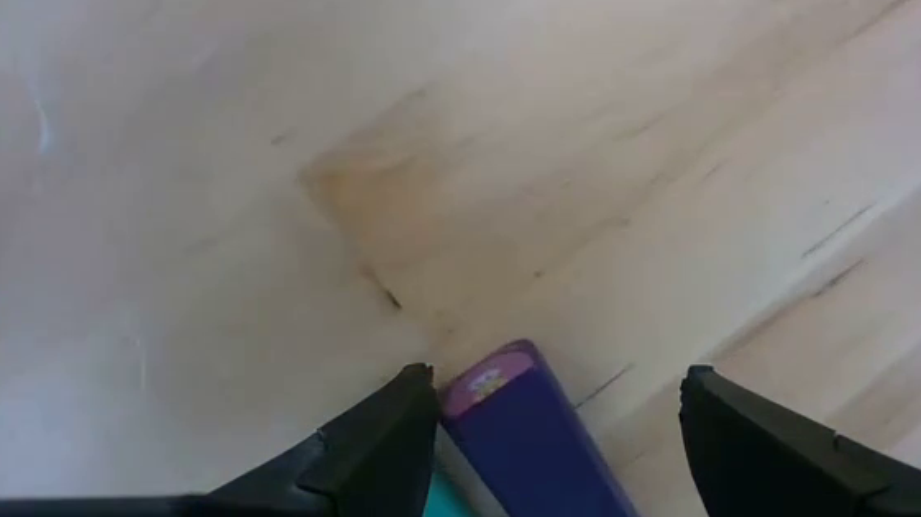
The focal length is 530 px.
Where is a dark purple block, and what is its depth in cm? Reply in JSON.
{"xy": [513, 422], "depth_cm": 11.2}
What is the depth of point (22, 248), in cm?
9.0
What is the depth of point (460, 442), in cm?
11.1
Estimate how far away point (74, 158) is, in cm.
8.9
